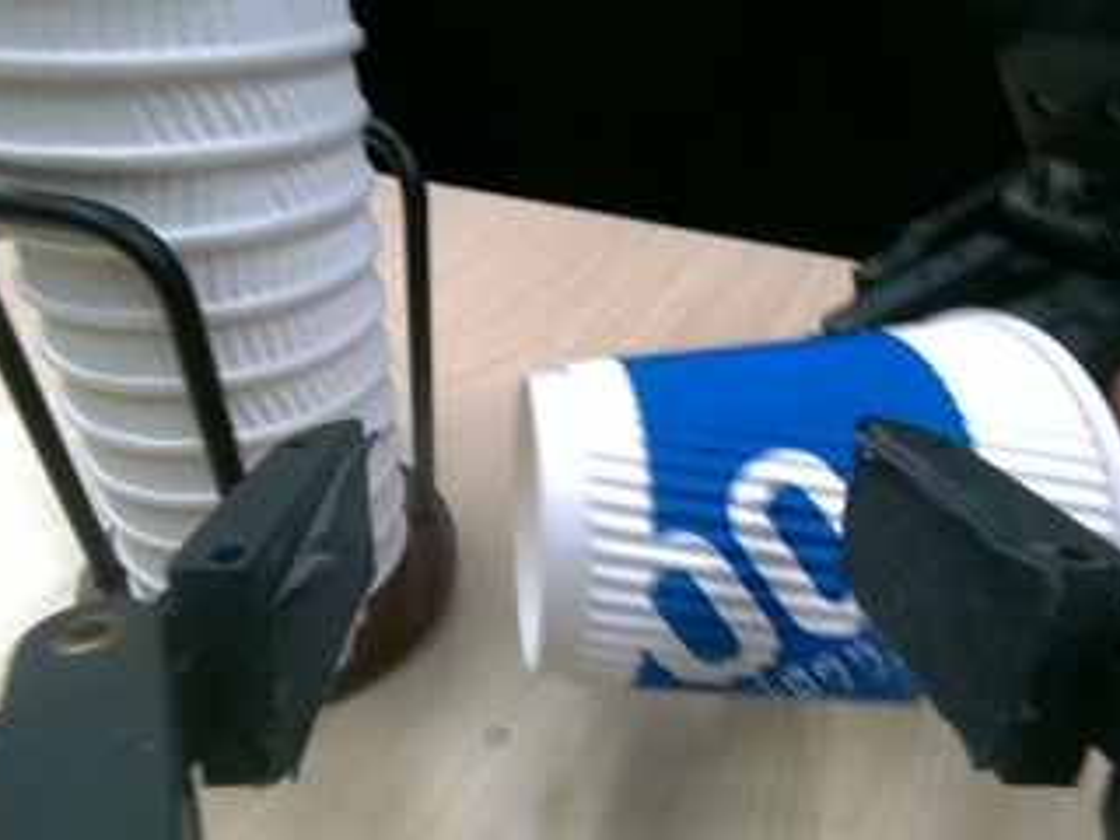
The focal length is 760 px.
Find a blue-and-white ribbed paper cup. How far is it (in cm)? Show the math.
Pixel: (684, 446)
Opposite edges: (801, 339), (848, 693)
Size in pixels = √((848 - 801)² + (693 - 339)²) = 357 px
Physical size ≈ 6.1 cm
Depth = focal length · physical size / size in pixels = 760 · 6.1 / 357 = 13.0 cm
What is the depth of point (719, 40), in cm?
97.7
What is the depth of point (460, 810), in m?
0.172
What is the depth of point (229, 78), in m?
0.131
